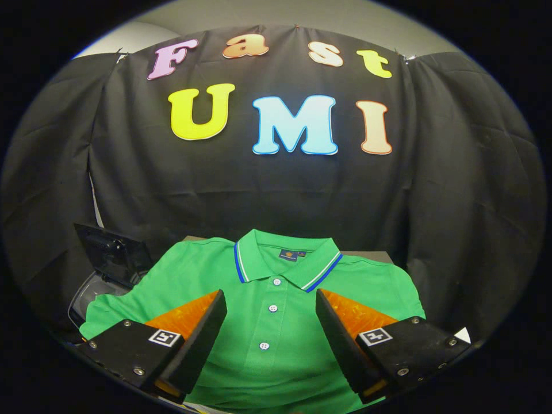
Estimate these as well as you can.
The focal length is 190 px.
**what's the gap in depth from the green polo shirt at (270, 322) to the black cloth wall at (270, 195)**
26.5 in

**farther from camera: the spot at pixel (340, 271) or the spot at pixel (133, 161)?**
the spot at pixel (133, 161)

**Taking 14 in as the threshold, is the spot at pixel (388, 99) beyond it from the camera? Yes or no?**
yes

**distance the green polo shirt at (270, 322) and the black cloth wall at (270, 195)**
27.5 in

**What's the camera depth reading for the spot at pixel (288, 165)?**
30.9 in

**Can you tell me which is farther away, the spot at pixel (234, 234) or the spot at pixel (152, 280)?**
the spot at pixel (234, 234)

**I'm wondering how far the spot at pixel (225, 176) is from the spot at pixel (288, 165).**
11.1 in

